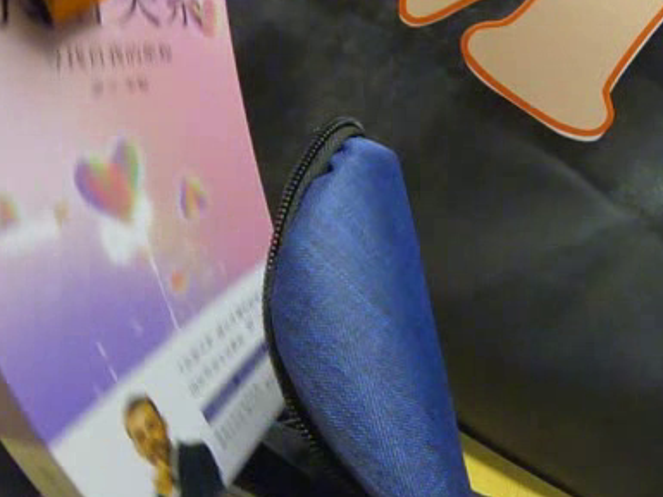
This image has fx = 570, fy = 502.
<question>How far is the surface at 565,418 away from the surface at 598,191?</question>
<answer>~26.3 cm</answer>
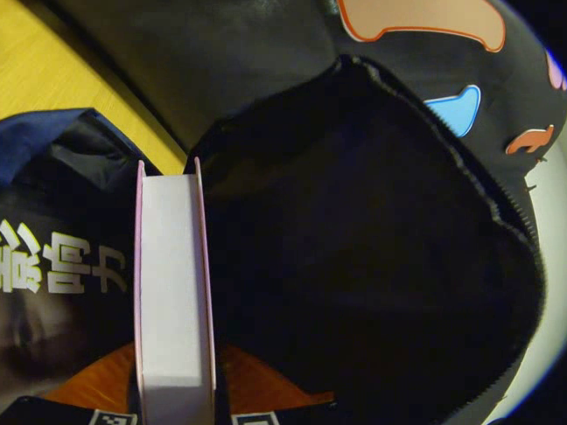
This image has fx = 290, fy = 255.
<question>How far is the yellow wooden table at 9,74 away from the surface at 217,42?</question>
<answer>~23.1 cm</answer>
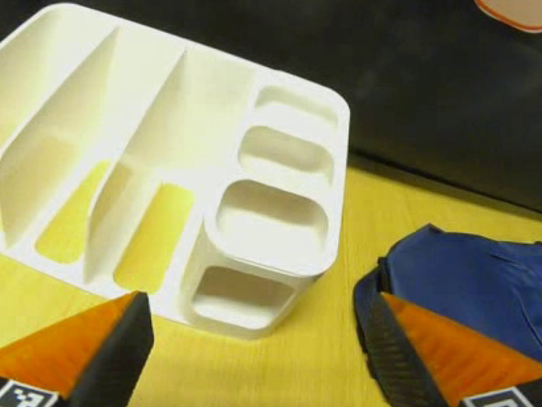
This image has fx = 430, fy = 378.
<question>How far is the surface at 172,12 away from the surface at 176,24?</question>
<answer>~1.8 cm</answer>
